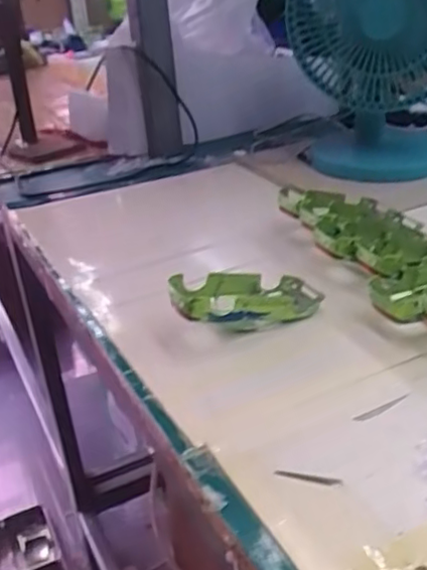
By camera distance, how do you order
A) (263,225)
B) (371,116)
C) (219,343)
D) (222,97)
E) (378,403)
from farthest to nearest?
(222,97) > (371,116) > (263,225) > (219,343) > (378,403)

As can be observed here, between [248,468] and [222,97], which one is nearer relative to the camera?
[248,468]

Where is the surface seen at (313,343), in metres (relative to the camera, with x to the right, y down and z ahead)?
(0.080, 0.047, 0.517)

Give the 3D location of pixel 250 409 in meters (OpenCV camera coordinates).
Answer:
(0.026, 0.086, 0.451)

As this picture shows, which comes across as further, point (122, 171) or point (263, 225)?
point (122, 171)

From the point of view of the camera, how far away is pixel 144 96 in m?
0.956

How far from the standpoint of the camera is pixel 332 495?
1.223 ft

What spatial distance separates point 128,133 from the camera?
3.410ft

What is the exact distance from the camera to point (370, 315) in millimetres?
529

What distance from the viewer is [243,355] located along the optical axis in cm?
51.2

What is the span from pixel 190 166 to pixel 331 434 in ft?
1.961

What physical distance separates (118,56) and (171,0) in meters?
0.170

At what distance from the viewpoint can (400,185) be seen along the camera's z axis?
2.504 ft

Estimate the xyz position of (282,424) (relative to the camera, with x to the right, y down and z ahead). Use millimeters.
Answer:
(46, 93, 432)

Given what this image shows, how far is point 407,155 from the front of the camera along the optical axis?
2.541 ft

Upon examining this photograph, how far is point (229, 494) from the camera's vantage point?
1.257 feet

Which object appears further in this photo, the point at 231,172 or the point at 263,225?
the point at 231,172

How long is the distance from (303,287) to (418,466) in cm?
22.3

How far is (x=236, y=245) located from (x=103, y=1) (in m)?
1.620

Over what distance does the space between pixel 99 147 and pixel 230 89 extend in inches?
8.85

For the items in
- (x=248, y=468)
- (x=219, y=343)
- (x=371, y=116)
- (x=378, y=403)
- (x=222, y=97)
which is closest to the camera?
(x=248, y=468)

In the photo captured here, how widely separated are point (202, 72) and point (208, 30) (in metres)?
0.057

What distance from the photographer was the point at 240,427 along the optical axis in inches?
17.08
